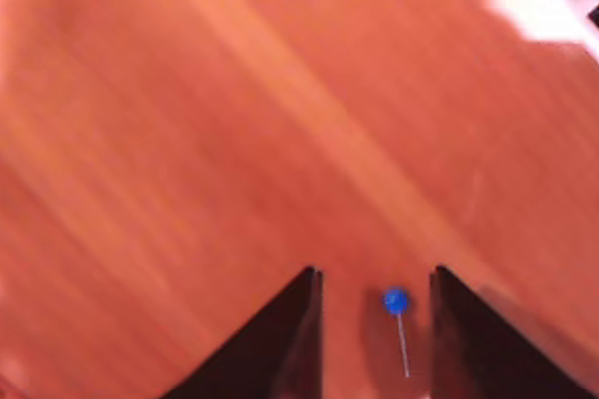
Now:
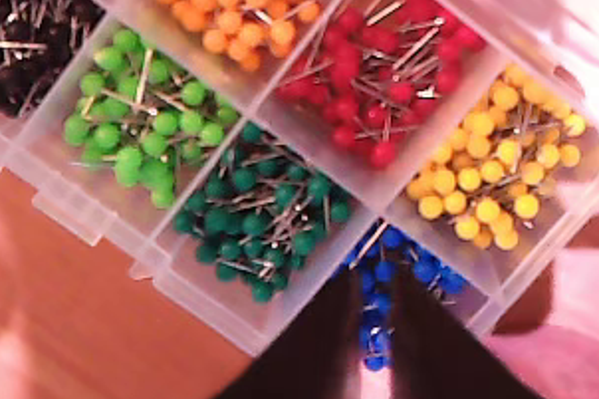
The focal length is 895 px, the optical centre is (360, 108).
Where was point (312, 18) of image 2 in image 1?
out of view
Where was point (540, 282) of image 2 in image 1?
out of view
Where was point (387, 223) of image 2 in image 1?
out of view
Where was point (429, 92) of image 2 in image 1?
out of view
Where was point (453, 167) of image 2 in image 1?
out of view
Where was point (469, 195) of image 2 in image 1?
out of view
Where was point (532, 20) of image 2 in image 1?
out of view
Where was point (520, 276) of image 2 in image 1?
out of view
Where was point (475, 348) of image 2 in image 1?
on the gripper
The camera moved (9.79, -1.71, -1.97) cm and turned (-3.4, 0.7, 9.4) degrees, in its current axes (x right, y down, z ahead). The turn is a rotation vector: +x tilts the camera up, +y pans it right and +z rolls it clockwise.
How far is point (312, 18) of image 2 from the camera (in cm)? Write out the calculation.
Match in image 1: out of view, so can't triangulate
Depth by eye ≈ 14.2 cm
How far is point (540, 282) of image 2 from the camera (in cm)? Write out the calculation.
Match in image 1: out of view, so can't triangulate
Depth by eye ≈ 15.9 cm
